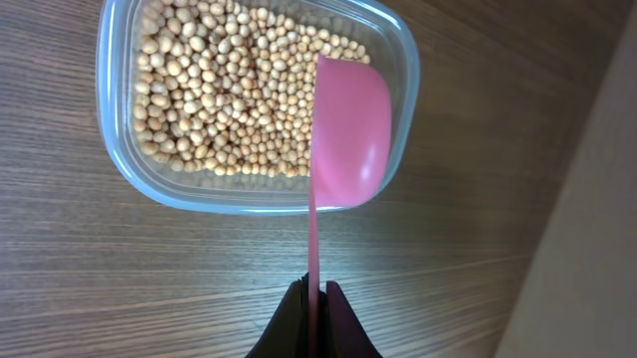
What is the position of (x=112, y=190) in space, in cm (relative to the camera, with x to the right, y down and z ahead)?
(-12.7, 0.8, 20.1)

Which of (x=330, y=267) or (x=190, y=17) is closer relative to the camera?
(x=190, y=17)

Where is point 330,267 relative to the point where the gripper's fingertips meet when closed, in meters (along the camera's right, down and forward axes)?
(0.015, 0.049, 0.209)

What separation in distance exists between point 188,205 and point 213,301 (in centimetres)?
13.6

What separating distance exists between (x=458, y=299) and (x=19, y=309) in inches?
17.37

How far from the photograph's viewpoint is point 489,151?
0.36 meters

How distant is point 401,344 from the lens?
395mm

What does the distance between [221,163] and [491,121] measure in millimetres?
301

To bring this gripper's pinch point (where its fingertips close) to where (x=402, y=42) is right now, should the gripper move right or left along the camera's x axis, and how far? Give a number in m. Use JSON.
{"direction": "right", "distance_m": 0.049}

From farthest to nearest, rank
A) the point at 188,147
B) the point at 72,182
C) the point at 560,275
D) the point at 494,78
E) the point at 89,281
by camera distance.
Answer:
the point at 560,275 → the point at 494,78 → the point at 89,281 → the point at 72,182 → the point at 188,147

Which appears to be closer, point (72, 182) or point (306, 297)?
point (306, 297)

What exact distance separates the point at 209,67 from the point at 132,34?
0.115 feet

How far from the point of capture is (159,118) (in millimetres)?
147

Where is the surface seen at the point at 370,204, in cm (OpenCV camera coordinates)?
(5.2, 2.4, 30.3)

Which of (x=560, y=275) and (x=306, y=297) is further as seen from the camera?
(x=560, y=275)

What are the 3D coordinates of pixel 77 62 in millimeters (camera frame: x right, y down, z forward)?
(-130, -64, 175)

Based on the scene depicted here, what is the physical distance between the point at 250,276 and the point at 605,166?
18.64 inches

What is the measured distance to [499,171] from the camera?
1.248 feet

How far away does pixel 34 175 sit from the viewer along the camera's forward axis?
18.1 cm

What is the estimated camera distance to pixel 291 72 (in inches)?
7.70

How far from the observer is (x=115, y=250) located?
213mm

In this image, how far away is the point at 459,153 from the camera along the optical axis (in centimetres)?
33.9

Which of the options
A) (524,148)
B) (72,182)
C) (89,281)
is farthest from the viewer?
(524,148)

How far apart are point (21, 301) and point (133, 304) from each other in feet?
0.20

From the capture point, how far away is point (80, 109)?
0.18 meters

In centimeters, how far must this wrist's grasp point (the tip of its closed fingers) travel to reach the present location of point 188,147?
10.6

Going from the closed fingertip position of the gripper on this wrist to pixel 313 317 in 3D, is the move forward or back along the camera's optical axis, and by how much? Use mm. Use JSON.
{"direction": "back", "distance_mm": 18}
